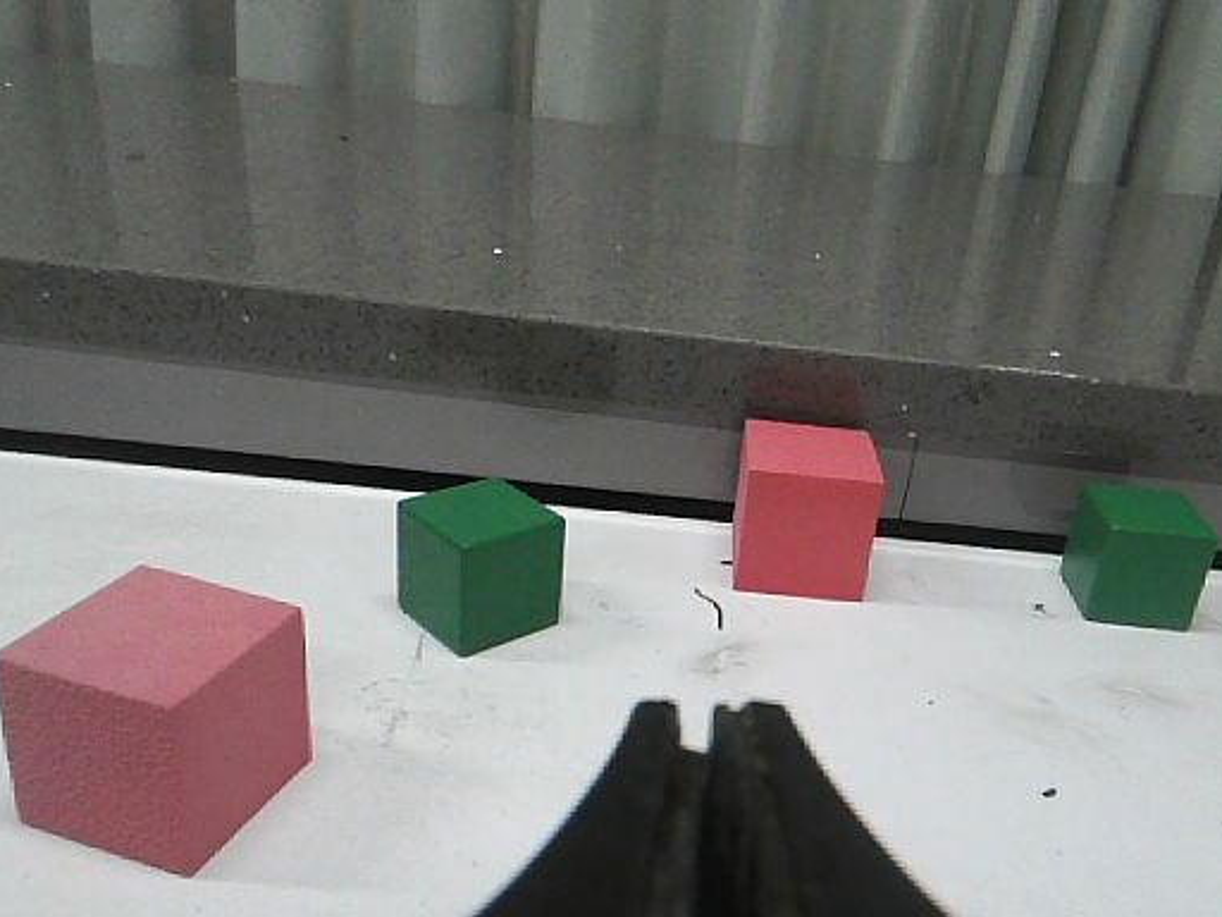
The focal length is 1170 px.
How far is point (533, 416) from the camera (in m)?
0.572
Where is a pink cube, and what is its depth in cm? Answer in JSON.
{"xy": [810, 507], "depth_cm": 50.8}
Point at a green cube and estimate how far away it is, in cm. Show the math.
Position in the image: (1139, 557)
Endpoints: (1066, 545), (1210, 566)
Size in the image = sqrt((1210 - 1066)^2 + (566 - 545)^2) = 146 px
Real size ≈ 6.5 cm
Distance = focal length * real size / size in the image = 1170 * 6.5 / 146 = 52.1 cm
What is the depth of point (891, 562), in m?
0.570
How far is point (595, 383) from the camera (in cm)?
56.2
